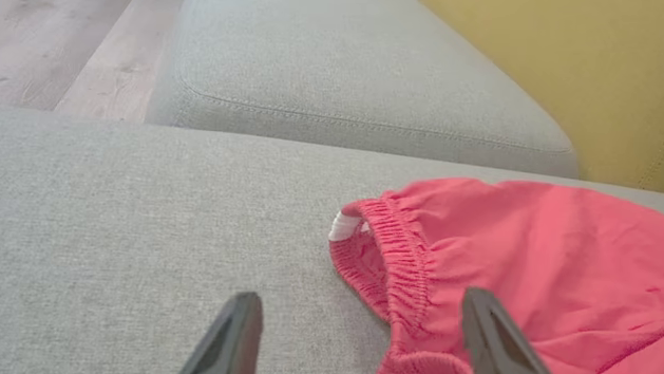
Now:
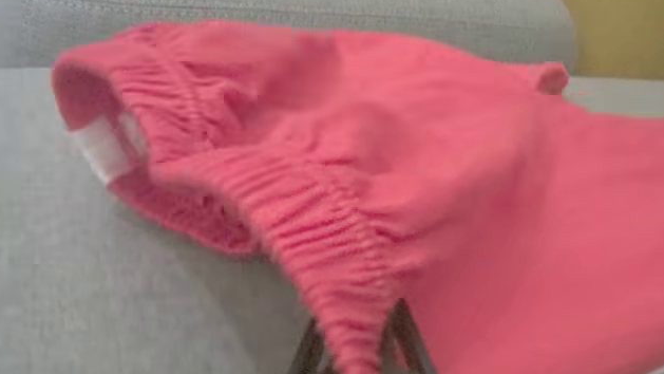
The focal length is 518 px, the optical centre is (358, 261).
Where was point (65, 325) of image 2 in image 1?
[228, 225]
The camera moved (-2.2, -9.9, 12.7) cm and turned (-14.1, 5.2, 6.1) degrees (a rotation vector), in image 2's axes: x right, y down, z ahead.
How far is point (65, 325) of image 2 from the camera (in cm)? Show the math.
Same point in image 1: (228, 225)
Lens distortion: small
With the camera's turn undone = (228, 225) rotated by (14.1, -5.2, -6.1) degrees = (159, 107)
Disparity in y = 107 - 325 = -218 px
Pixels from centre = 107 - 261 = -154 px
Depth = (focal length * move down - pixels from centre * move ahead) / disparity = (518 * (-9.9) - (-154) * 12.7) / (-218) = (-5128.2 - (-1955.8)) / (-218) = -3172.4 / (-218) = 14.6 cm
